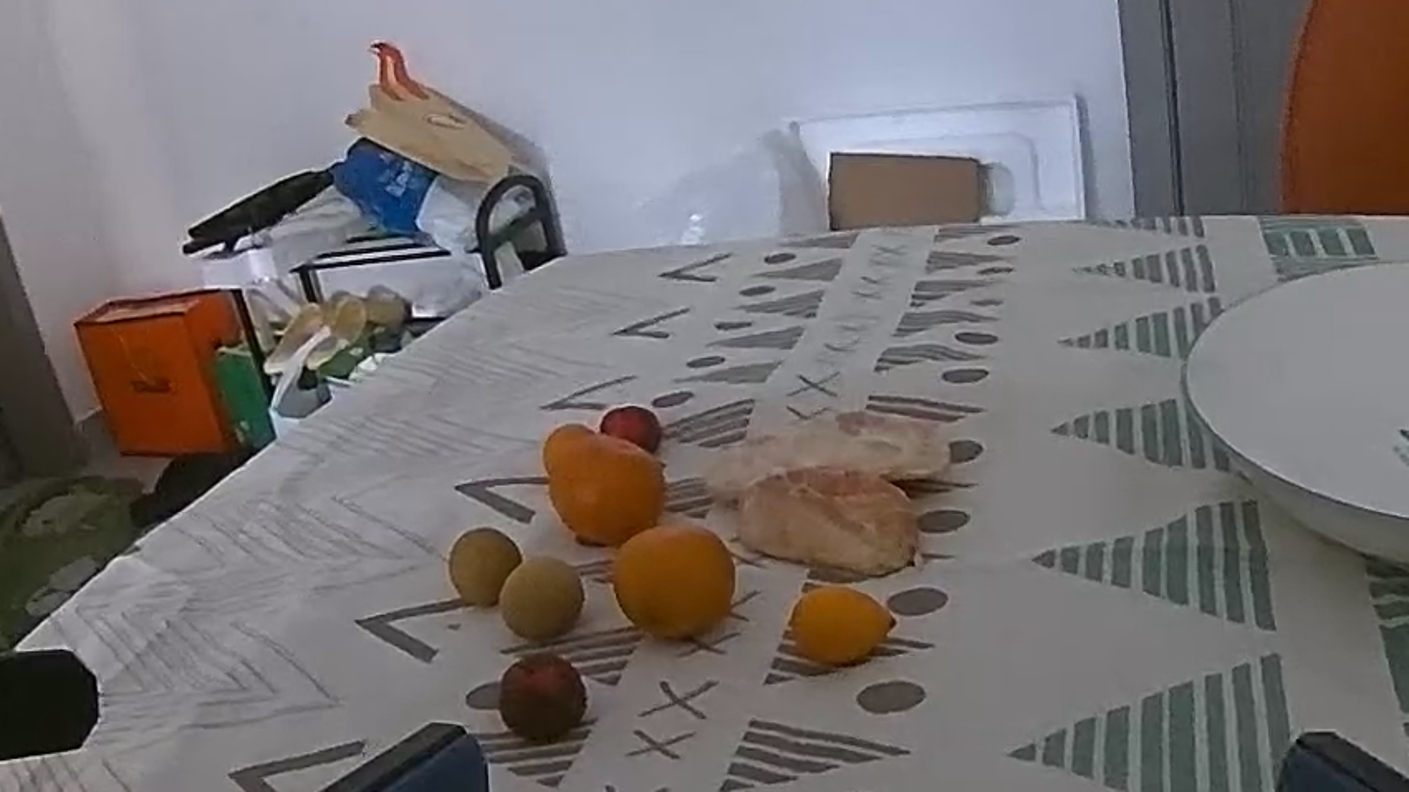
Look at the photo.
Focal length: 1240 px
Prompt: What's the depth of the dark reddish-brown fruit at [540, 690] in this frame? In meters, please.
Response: Relative to the camera, the dark reddish-brown fruit at [540, 690] sits at a depth of 0.345 meters.

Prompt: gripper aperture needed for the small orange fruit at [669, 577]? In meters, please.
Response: The small orange fruit at [669, 577] measures 0.038 meters across.

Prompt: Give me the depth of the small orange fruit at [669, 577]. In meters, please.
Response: The small orange fruit at [669, 577] appears at a camera distance of 0.374 meters.

